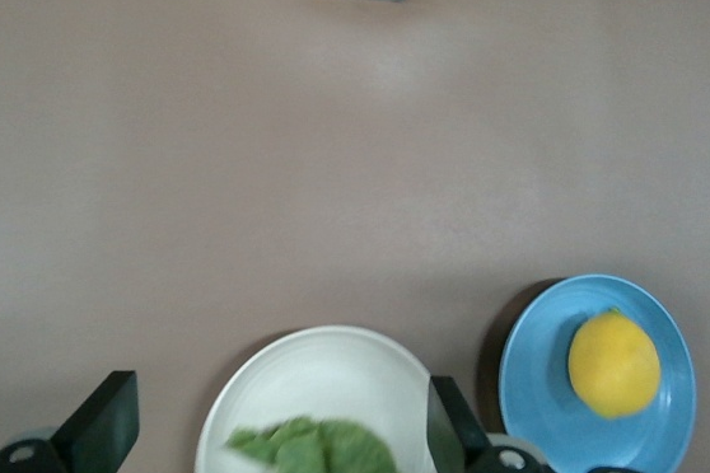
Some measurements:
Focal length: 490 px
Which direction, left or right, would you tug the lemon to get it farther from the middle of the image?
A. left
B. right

B.

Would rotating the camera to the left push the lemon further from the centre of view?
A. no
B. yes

B.

